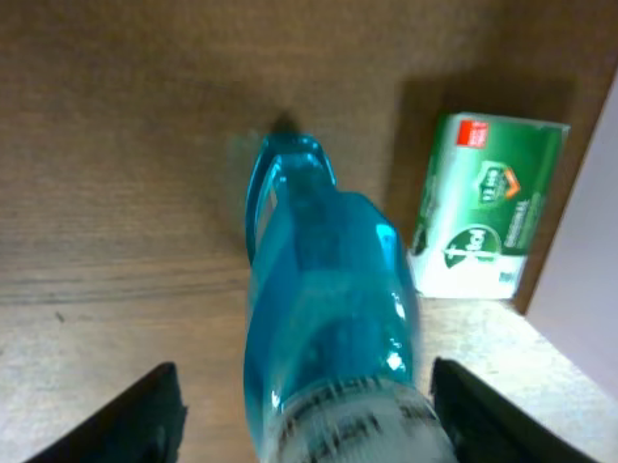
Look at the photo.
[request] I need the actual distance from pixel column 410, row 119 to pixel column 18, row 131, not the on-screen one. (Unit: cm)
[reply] 17.4 cm
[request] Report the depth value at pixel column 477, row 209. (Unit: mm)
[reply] 192 mm
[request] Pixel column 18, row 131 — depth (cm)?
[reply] 18.2 cm
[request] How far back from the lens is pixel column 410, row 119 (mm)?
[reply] 202 mm
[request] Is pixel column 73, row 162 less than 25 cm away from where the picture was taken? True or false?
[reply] True
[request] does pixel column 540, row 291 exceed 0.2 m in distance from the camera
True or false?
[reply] True
